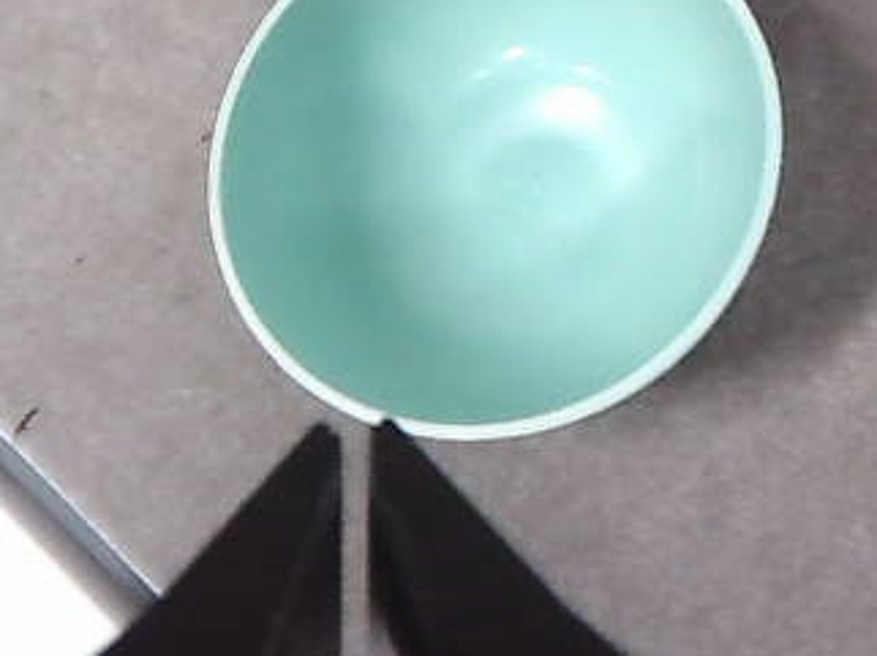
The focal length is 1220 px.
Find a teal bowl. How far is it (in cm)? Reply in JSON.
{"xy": [497, 159], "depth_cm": 30.1}
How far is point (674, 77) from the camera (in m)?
0.274
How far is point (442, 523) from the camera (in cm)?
9.8
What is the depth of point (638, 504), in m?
0.270
